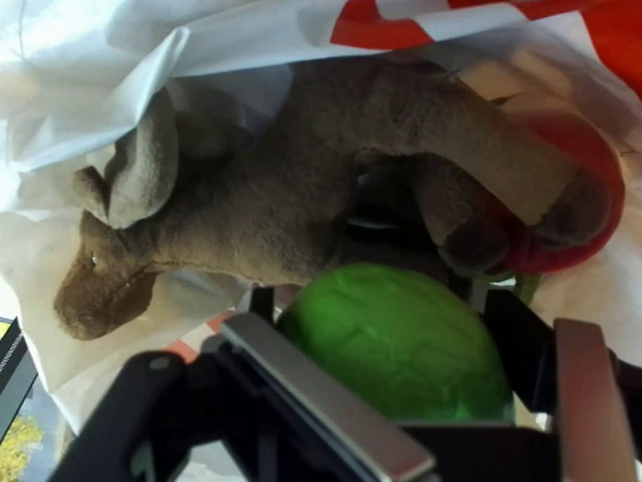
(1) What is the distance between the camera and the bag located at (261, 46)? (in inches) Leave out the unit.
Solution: 5.9
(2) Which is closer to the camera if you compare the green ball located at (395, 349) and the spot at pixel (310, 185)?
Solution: green ball located at (395, 349)
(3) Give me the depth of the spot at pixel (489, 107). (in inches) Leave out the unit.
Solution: 7.0
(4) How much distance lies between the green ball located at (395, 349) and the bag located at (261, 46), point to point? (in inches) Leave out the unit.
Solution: 3.8
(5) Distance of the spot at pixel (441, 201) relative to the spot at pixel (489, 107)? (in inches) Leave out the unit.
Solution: 1.5
